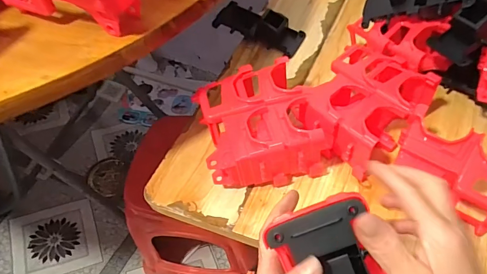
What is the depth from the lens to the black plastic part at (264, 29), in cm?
61.4
